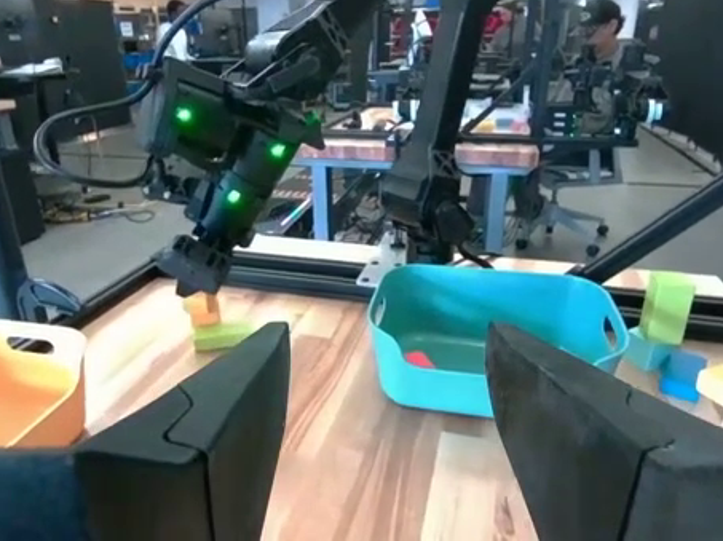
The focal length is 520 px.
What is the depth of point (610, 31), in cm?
237.1
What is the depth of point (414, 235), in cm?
59.8
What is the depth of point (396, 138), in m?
1.632
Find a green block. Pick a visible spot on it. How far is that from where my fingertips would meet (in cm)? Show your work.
Where the fingertips would meet: pixel (394, 348), depth ≈ 11.0 cm
Green block: pixel (671, 286), depth ≈ 46.1 cm
Ahead = object depth − fingertip depth = 46.1 − 11.0 = 35.1 cm
Right of the fingertips ≈ 28.1 cm
Down from the fingertips ≈ 0.7 cm
Straight-line distance = √(ahead² + right² + down²) = √(35.1² + 28.1² + 0.7²) = 45.0 cm
